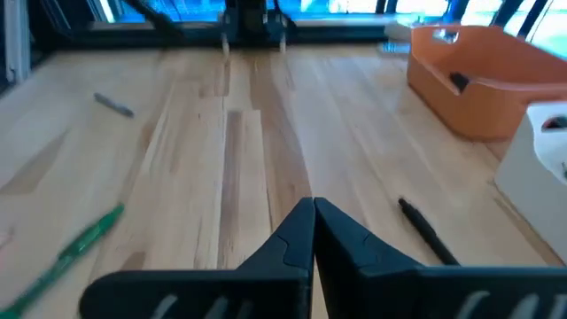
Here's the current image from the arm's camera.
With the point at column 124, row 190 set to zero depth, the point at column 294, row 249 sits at -21.0 cm.
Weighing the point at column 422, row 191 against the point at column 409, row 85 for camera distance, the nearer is the point at column 422, row 191.
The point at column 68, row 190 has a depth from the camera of 27.4 cm.
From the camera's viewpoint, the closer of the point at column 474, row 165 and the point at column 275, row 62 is the point at column 474, row 165.
